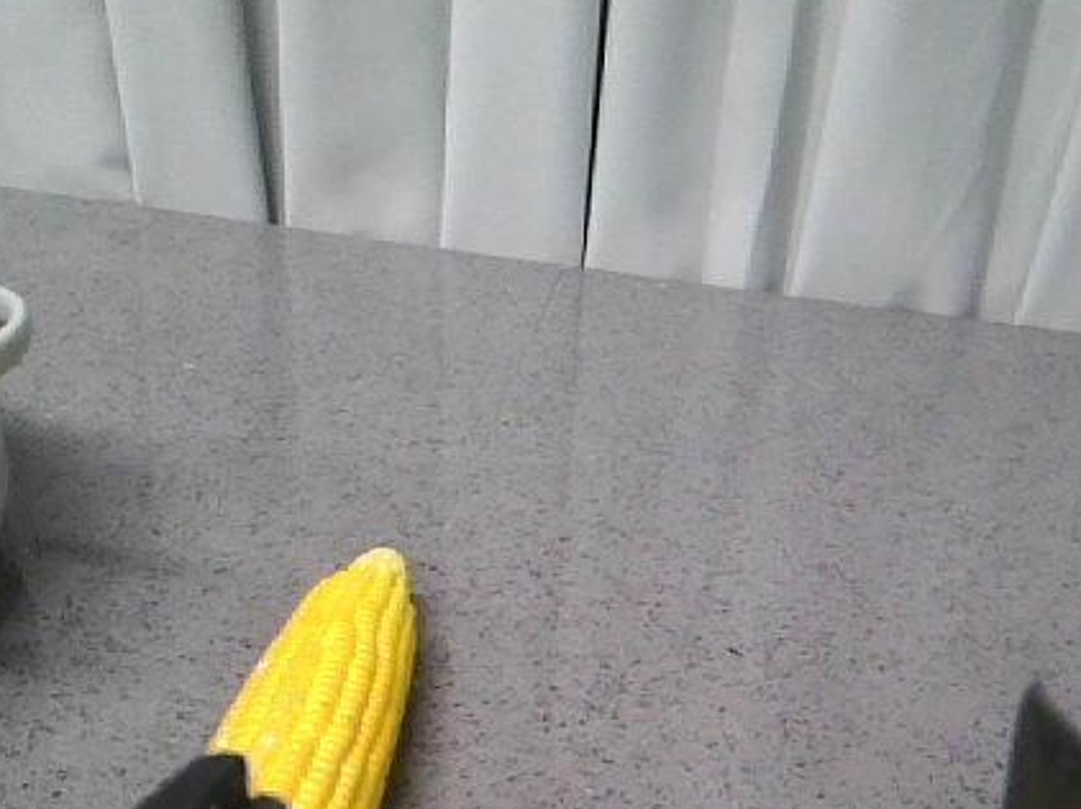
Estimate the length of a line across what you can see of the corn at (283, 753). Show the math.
Actual size ≈ 4.8 cm
Opposite edges: (215, 736), (384, 780)
Size in pixels = √((384 − 215)² + (780 − 736)²) = 175 px
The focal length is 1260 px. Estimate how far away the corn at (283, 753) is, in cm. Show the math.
Depth = focal length × actual size / size in pixels = 1260 × 4.8 / 175 = 34.6 cm
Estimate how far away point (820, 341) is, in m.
0.72
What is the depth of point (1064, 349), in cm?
74.8
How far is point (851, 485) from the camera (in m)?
0.59
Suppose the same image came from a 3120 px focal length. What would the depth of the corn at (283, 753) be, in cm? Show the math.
Depth = focal length × actual size / size in pixels = 3120 × 4.8 / 175 = 85.6 cm
